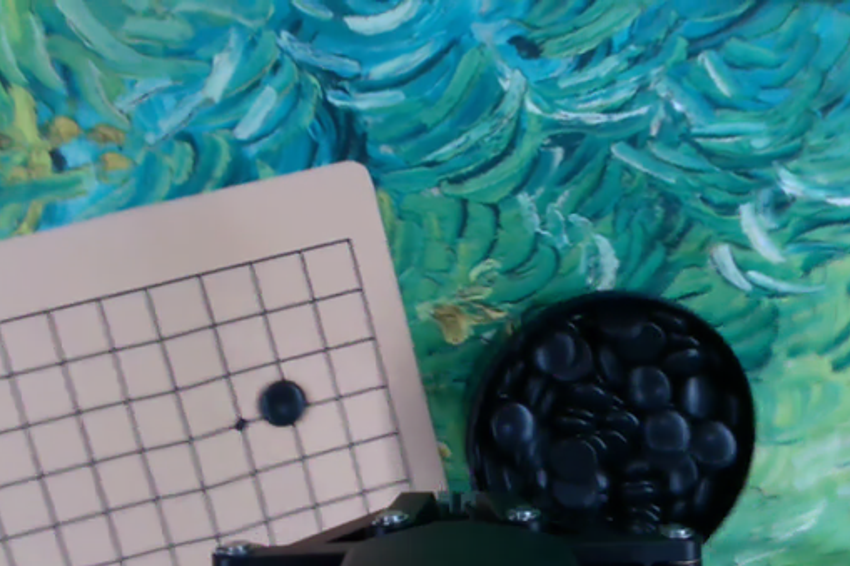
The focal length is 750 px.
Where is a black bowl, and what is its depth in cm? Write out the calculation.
Position in the image: (610, 428)
Edge pixels: (472, 401), (753, 421)
Span in the image = sqrt((753 - 472)**2 + (421 - 401)**2) = 282 px
Real span ~ 12.9 cm
Distance = focal length * real span / span in the image = 750 * 12.9 / 282 = 34.3 cm
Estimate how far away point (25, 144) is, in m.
0.33
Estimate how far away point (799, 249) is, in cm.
38.2
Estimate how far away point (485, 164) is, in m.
0.36
